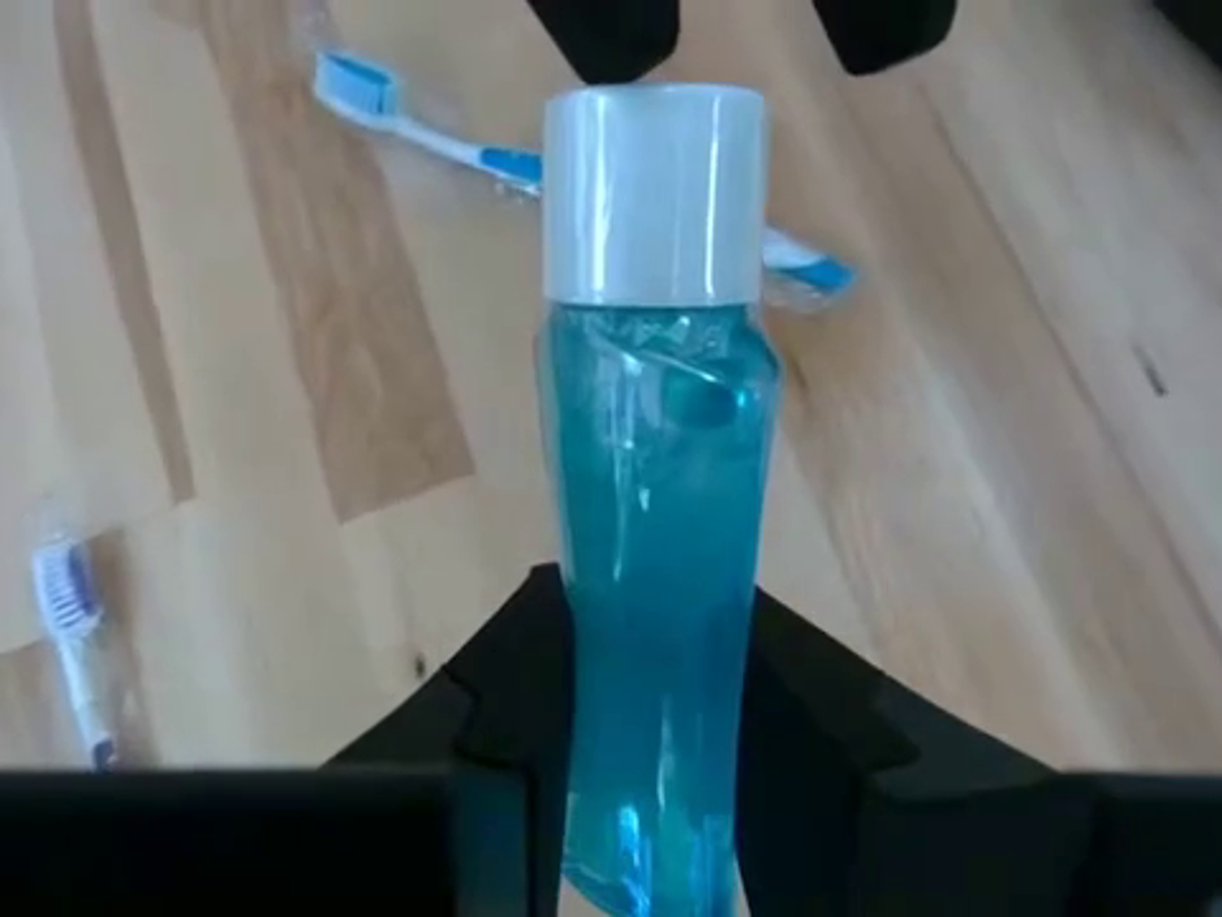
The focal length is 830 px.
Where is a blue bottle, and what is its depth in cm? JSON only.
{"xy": [653, 482], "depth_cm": 7.9}
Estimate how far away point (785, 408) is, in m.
0.232
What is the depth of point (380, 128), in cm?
27.1
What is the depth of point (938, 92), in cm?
24.1
